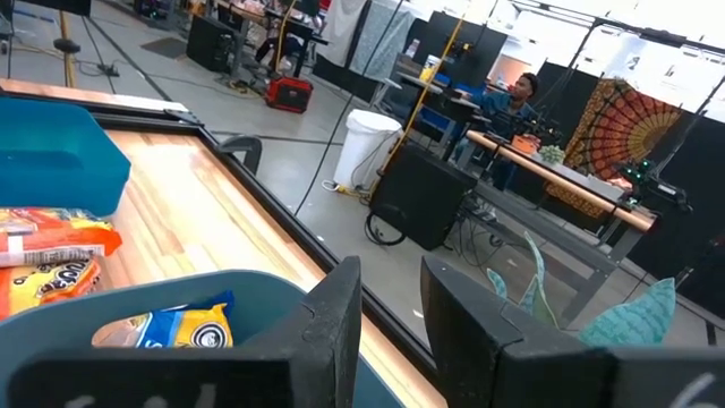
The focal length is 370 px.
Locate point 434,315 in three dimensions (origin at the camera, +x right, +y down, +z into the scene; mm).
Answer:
(18, 27, 90)

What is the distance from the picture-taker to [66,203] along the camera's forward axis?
1.304ft

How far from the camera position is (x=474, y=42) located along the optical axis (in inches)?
104.75

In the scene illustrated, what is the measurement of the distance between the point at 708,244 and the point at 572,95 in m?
1.802

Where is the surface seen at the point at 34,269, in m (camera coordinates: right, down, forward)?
(-0.255, 0.049, 0.284)

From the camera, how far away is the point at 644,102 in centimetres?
314.7

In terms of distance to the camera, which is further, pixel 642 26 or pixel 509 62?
pixel 509 62

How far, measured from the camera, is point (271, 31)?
464.9 centimetres

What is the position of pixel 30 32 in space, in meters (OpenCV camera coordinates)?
(-2.938, -1.548, 3.236)

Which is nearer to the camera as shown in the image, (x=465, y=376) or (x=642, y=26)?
(x=465, y=376)

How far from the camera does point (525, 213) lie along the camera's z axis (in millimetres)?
2401

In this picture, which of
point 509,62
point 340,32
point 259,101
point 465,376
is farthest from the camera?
point 340,32

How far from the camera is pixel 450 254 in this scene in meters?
2.588

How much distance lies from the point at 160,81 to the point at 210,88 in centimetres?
53.6

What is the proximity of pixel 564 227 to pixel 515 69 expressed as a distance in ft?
7.048

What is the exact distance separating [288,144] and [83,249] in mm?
3179

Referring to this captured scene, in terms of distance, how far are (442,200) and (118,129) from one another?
2.059 metres

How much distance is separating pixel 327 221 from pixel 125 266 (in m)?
1.999

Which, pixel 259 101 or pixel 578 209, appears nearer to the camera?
pixel 578 209

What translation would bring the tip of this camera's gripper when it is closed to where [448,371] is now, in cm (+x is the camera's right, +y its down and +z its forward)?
(0.9, 1.9, -2.7)

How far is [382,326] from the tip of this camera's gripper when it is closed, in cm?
36.5

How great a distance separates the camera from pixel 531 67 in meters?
3.827

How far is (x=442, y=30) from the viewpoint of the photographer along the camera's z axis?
2.885m

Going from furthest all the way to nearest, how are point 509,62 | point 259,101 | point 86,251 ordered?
point 259,101 > point 509,62 > point 86,251

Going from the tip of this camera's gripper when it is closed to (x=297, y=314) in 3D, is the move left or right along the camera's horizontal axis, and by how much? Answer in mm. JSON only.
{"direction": "left", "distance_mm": 22}

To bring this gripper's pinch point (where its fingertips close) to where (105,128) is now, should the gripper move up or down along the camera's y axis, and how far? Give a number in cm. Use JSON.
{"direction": "up", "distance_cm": 15.2}

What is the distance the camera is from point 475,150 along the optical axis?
2.951 meters
